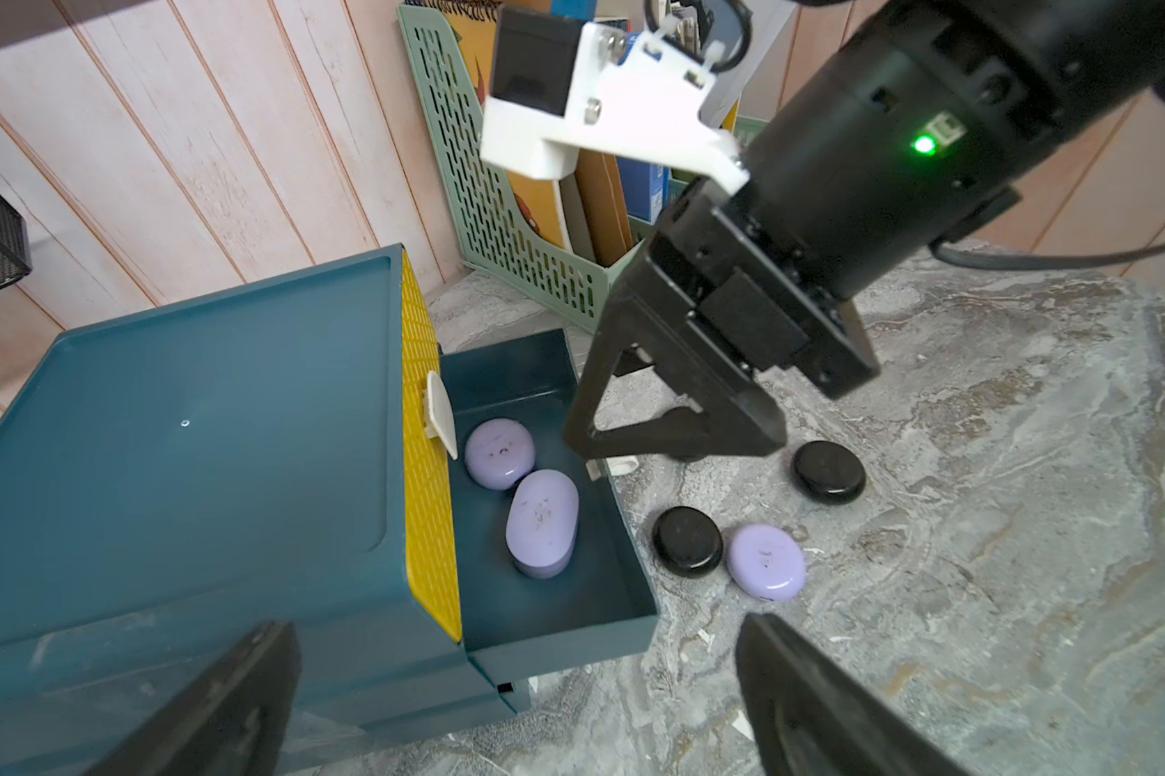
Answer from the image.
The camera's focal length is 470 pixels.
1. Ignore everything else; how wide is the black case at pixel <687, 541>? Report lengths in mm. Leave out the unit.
47
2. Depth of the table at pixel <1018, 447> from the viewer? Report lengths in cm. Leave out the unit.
35.3
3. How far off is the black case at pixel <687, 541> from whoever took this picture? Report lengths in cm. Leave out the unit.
33.2
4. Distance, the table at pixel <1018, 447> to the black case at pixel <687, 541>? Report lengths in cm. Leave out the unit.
26.6
